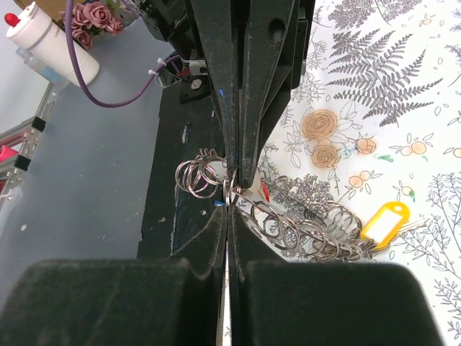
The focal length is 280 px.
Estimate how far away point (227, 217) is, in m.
0.123
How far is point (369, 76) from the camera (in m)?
0.307
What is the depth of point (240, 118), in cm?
14.7
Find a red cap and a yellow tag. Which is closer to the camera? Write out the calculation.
Red cap: at (13, 21), depth: about 55.2 cm
Yellow tag: at (390, 219), depth: about 23.8 cm
Depths: 23.8 < 55.2
Closer: yellow tag
